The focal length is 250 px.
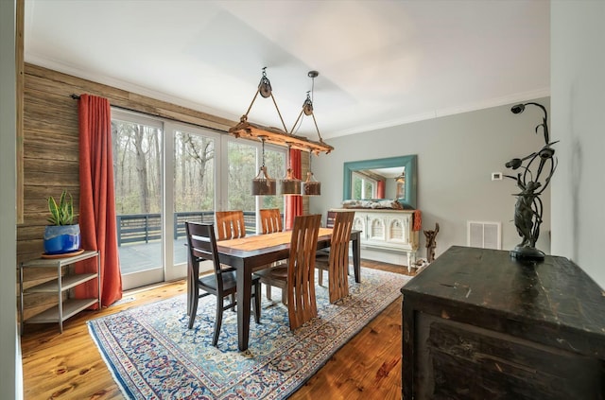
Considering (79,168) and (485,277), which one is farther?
(79,168)

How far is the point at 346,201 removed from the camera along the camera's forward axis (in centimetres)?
469

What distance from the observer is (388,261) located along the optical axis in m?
4.41

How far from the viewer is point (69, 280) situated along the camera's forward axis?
2320 millimetres

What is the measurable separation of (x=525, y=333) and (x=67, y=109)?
3.73 meters

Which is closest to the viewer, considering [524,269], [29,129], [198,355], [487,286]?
[487,286]

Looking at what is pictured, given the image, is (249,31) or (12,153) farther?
(249,31)

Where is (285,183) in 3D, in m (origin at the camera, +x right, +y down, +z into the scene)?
(-0.17, -0.17, 2.59)

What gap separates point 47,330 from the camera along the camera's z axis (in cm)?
217

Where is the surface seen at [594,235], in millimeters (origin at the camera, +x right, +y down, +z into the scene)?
(1043, 128, 879)

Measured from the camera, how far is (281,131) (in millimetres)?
2328

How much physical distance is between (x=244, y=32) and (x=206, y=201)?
2.42m

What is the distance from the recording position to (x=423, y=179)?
4.00m

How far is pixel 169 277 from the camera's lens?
132 inches

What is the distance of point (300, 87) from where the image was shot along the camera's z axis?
2984 millimetres

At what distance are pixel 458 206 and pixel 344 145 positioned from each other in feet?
7.51

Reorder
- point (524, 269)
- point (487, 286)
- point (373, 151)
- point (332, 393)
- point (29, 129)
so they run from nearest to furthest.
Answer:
point (487, 286) → point (524, 269) → point (332, 393) → point (29, 129) → point (373, 151)

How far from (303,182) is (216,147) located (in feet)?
5.72

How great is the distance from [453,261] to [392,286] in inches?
91.0

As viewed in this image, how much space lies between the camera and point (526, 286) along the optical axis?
0.79 m

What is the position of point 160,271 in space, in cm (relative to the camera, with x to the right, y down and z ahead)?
(-190, 96, 329)

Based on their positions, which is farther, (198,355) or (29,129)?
(29,129)

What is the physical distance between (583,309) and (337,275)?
223 cm
